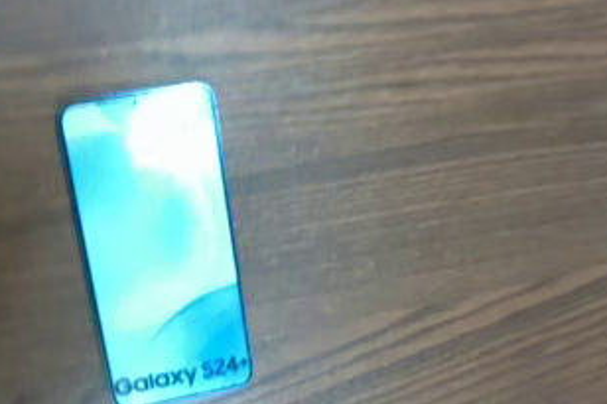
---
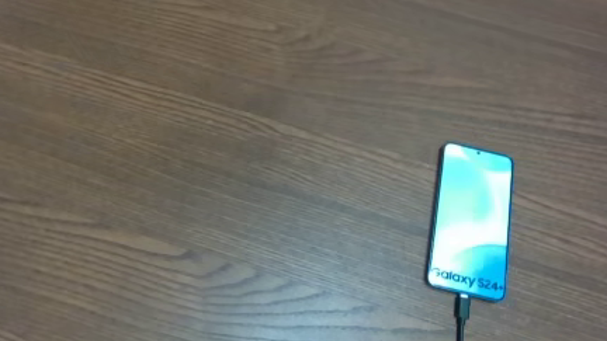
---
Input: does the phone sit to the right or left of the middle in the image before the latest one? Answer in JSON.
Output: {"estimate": "left"}
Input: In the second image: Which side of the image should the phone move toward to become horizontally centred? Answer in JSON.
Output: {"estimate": "left"}
